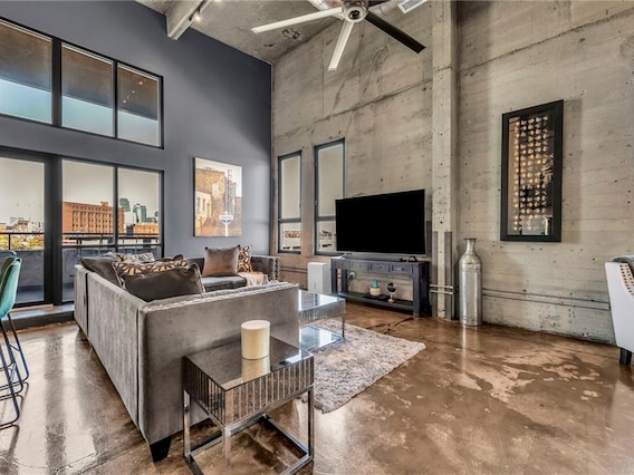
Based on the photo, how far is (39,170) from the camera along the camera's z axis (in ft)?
14.0

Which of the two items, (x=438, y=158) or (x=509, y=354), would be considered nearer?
(x=509, y=354)

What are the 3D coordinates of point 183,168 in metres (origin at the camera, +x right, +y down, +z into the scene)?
(-2.34, -1.20, 5.44)

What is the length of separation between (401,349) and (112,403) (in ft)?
7.65

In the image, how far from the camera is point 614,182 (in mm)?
3104

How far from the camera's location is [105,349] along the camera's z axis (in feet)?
7.04

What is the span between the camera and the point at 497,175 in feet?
12.7

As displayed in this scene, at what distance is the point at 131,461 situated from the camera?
1529 mm

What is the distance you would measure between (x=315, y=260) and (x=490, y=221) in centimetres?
307

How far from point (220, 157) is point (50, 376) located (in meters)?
4.33

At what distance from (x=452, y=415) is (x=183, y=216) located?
4963 mm

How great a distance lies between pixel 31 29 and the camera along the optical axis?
4.09 m

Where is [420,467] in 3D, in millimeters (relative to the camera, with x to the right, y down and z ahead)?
(494, 1102, 1473)

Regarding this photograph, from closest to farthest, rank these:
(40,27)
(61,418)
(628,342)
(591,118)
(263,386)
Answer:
(263,386)
(61,418)
(628,342)
(591,118)
(40,27)

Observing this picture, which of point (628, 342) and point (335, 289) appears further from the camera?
point (335, 289)

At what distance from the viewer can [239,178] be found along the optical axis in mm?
6173

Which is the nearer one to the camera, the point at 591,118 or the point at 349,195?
the point at 591,118

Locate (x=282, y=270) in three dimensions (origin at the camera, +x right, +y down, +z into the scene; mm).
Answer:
(-721, 695, 6551)

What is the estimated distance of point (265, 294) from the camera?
1993mm

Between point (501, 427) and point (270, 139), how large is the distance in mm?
6265

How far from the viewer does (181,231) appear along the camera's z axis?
5.40 meters

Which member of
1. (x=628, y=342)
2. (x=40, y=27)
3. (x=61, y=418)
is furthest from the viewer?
(x=40, y=27)

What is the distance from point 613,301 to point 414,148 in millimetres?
2912
